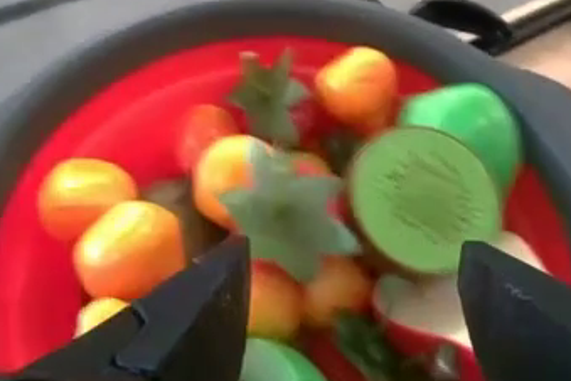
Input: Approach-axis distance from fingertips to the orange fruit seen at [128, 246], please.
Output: 37 millimetres
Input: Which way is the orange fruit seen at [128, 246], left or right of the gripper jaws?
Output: left
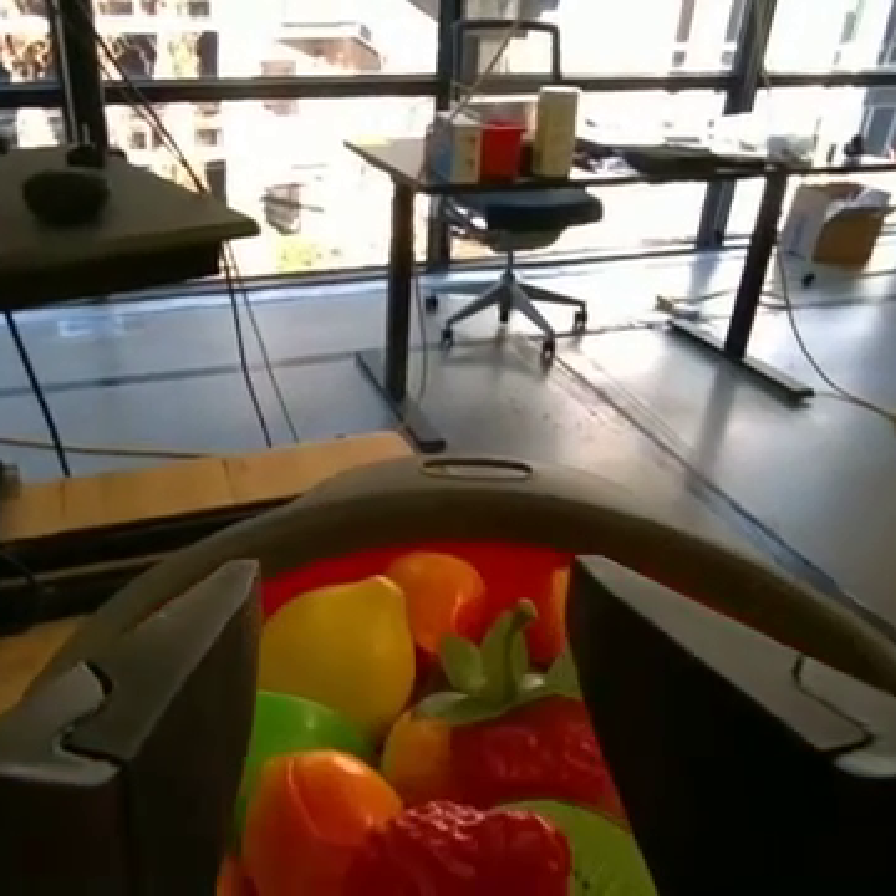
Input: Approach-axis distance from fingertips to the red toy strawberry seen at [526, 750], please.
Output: 26 millimetres
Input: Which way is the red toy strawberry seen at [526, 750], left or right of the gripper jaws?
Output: right
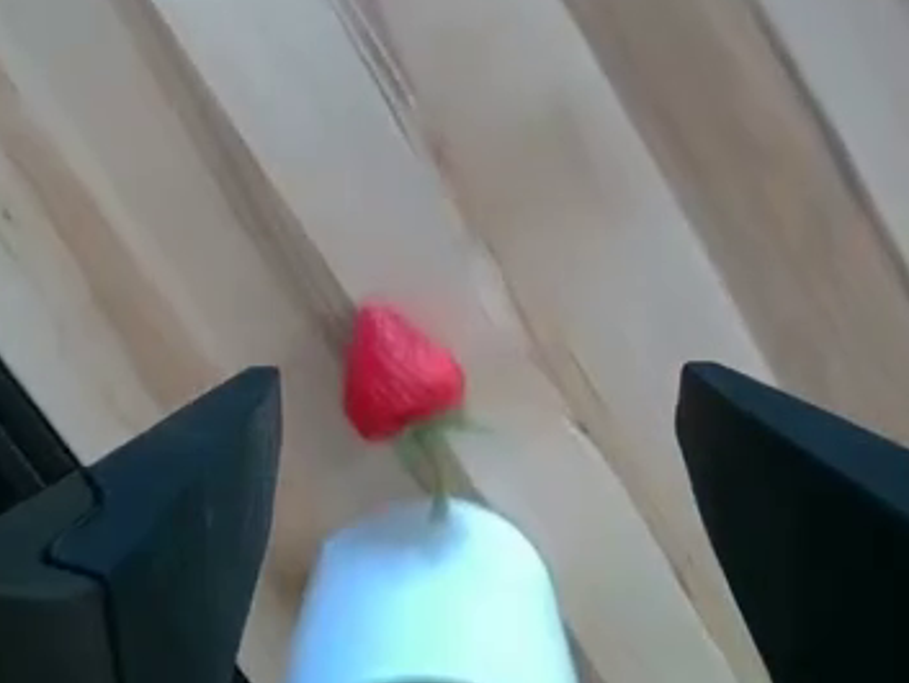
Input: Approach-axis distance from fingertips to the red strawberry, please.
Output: 86 millimetres
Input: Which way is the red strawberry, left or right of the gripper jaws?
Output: left
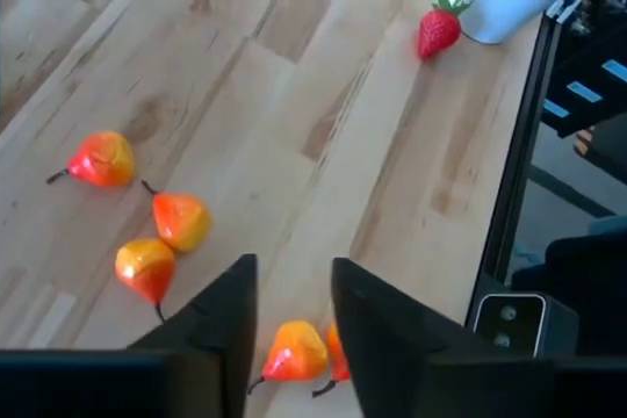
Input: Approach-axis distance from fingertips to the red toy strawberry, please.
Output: 224 millimetres
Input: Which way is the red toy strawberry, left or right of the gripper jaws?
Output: right
